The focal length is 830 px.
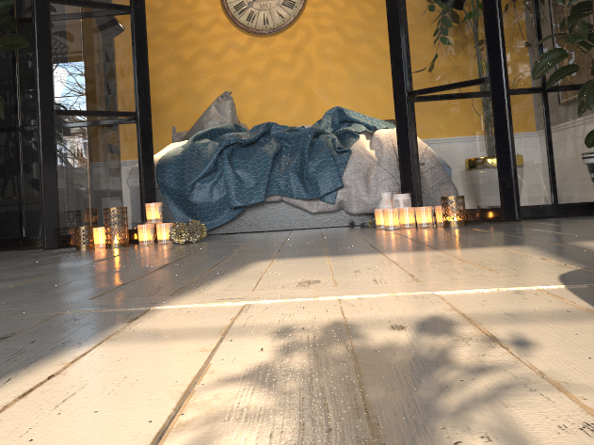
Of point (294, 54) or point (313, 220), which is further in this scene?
point (294, 54)

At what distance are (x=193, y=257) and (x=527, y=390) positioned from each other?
214cm

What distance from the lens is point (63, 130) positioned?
3.90 meters

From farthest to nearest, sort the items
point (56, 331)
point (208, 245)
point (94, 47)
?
point (94, 47) > point (208, 245) > point (56, 331)

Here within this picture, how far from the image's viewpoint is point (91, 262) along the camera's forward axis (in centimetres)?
283

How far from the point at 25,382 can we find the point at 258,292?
2.46 ft

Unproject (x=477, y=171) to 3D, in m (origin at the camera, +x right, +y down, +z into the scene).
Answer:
(0.83, -0.24, 3.94)

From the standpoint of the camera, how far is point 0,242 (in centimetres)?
428

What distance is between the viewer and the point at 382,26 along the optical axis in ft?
22.5

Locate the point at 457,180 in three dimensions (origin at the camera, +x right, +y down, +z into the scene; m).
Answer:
(0.75, -0.20, 4.02)

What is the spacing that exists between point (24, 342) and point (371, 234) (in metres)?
2.63

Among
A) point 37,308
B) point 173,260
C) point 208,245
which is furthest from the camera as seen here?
point 208,245

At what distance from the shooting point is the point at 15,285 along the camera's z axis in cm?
207

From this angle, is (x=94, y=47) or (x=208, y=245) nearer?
(x=208, y=245)

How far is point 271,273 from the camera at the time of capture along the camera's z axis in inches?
77.5

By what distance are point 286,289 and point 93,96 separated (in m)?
2.72

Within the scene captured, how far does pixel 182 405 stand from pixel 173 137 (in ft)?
19.3

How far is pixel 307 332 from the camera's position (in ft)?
3.51

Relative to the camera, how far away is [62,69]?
12.8ft

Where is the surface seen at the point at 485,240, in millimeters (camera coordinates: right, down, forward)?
(603, 53, 2765)

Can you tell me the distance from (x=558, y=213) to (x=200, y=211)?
187 cm

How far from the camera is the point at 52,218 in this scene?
3.84 meters

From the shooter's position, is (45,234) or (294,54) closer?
(45,234)
